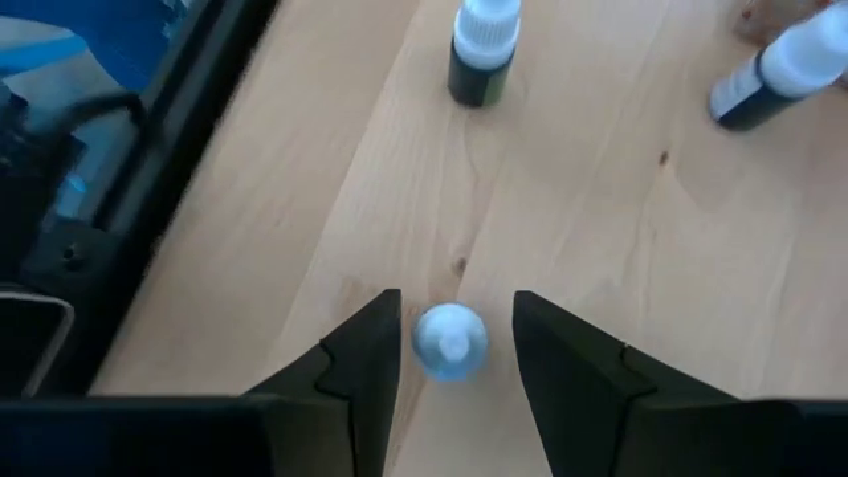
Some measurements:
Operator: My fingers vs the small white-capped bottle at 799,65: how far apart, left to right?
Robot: 8.9 cm right.
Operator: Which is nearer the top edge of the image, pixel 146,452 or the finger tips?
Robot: The finger tips.
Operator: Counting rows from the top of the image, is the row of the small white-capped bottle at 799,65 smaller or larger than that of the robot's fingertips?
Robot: Smaller.
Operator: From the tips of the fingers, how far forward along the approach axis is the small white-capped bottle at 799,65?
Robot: 2.5 cm.
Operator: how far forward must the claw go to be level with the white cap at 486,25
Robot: 2.5 cm.
